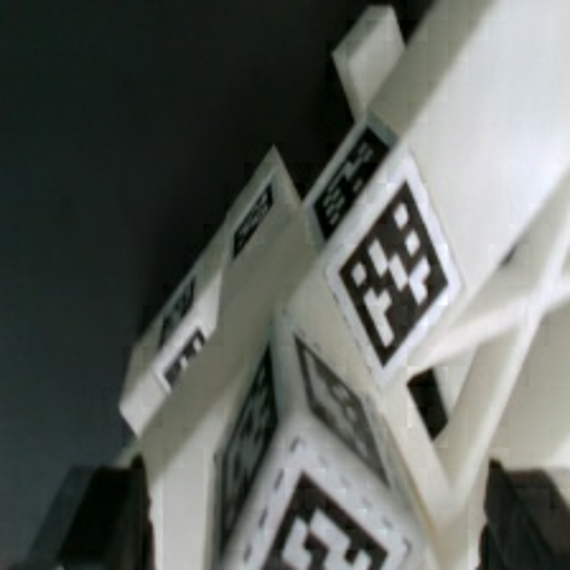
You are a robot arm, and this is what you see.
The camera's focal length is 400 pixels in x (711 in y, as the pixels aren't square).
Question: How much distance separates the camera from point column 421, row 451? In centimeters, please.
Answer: 11.8

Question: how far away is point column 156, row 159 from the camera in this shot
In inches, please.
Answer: 7.2

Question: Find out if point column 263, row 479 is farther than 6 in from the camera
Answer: no

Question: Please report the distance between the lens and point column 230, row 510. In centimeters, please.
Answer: 7.6

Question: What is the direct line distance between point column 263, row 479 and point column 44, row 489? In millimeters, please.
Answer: 193

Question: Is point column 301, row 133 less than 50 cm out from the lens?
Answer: yes

